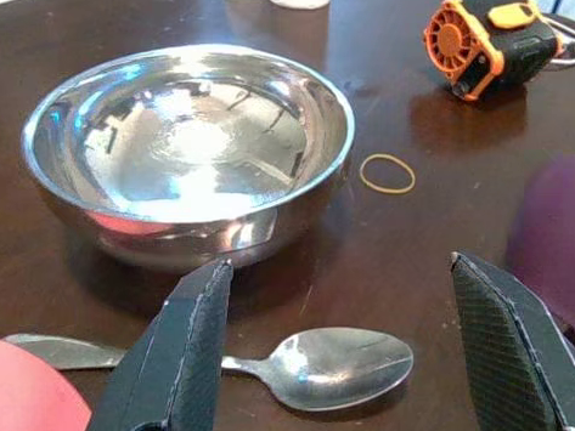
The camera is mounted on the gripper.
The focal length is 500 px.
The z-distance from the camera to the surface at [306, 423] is 0.22m.
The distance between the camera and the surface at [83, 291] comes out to 0.26m.
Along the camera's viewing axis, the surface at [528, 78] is 0.44m out.
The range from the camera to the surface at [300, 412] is 0.22m.
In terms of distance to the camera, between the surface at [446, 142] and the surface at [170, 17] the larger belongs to the surface at [170, 17].
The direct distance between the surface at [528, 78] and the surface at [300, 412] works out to 0.37m.
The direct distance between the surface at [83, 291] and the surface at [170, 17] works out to 0.40m.
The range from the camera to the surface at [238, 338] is 0.25m.
